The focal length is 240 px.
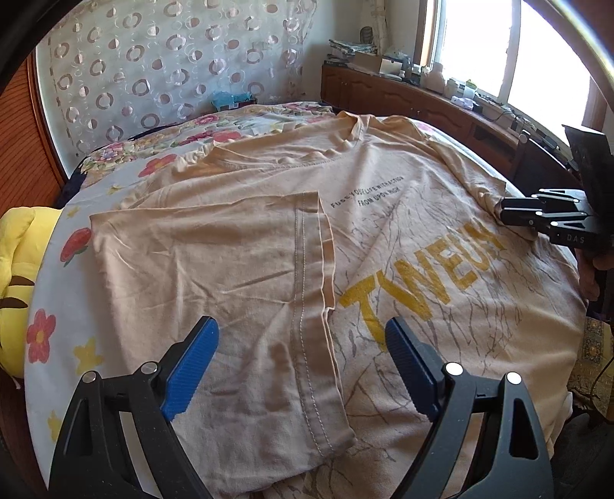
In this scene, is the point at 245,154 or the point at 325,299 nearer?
the point at 325,299

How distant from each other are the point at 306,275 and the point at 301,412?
81 mm

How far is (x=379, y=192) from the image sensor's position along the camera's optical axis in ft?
0.670

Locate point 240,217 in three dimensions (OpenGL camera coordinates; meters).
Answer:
(-0.046, 0.031, -0.176)

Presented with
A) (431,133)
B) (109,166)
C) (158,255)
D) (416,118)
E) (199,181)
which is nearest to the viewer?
(158,255)

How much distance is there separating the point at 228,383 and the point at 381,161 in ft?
0.846

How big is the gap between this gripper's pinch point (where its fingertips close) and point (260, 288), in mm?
31

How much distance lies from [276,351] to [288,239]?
7.9cm

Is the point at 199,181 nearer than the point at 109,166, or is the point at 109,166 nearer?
the point at 199,181

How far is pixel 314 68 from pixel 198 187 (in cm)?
219.1

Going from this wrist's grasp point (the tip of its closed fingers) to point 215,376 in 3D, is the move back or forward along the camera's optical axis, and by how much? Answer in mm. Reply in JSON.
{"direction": "back", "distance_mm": 26}

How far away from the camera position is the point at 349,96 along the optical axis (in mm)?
1582

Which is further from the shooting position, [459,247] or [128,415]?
[459,247]

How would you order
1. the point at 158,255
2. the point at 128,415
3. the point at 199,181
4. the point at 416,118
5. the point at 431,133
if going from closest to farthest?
the point at 128,415
the point at 158,255
the point at 199,181
the point at 431,133
the point at 416,118

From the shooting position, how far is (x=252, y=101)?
1506mm

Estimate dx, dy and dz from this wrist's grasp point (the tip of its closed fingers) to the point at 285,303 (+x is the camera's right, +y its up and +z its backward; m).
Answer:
(-0.009, 0.009, -0.004)

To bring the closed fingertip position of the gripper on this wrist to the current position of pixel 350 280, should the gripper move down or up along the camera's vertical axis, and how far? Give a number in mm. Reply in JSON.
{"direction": "up", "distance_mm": 21}

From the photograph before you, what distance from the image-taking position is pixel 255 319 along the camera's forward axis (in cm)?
12.8

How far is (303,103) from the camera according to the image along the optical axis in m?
1.260

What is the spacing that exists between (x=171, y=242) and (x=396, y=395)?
0.177m

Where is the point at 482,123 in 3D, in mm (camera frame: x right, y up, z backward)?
(938, 694, -796)

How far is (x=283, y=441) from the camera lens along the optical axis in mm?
79

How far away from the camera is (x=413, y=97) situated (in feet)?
3.610

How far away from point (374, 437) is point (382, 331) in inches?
2.32

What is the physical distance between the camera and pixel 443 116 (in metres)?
0.990

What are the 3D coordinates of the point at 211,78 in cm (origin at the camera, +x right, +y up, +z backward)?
(-70.2, 141.2, -136.2)

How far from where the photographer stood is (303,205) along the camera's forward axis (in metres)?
0.185
